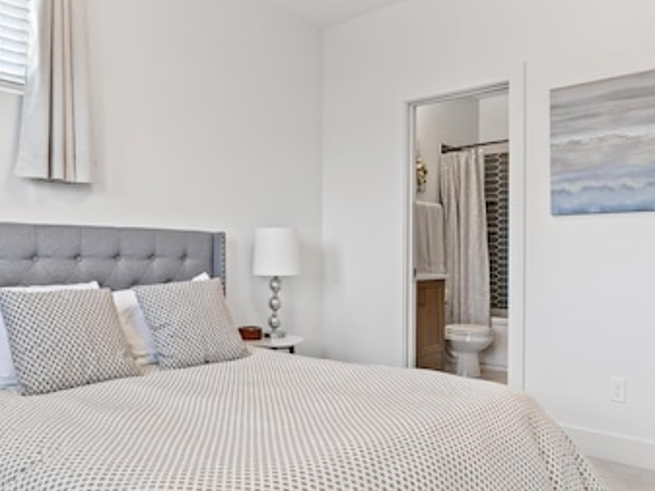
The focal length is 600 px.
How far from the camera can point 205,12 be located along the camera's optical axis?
11.9 ft

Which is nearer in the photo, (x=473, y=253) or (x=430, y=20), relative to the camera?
(x=430, y=20)

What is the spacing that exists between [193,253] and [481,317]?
3.08 metres

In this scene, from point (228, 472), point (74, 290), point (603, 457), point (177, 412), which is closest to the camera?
point (228, 472)

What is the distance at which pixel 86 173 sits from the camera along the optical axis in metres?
2.86

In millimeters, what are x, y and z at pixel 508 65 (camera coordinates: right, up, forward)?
(1032, 1027, 3467)

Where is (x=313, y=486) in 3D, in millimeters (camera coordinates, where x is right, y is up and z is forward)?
(-27, -480, 1182)

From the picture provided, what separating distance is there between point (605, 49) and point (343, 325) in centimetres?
233

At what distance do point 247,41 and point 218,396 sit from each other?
2.65 m

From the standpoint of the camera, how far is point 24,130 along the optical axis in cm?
274

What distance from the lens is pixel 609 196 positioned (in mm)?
3059

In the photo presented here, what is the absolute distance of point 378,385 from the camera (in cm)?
202

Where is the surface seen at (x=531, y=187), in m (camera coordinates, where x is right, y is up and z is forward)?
(1.14, 0.32, 3.37)

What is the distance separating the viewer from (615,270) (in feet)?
10.1

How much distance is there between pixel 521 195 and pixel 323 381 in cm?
185

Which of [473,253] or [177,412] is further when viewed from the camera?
[473,253]

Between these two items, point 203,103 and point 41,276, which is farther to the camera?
point 203,103

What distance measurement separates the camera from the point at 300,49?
168 inches

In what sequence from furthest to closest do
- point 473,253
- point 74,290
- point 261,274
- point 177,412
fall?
point 473,253 → point 261,274 → point 74,290 → point 177,412

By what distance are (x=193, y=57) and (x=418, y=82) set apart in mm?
1404

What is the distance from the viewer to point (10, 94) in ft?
9.04

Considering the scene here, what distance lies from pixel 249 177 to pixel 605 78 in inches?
82.9

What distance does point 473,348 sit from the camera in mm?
4945
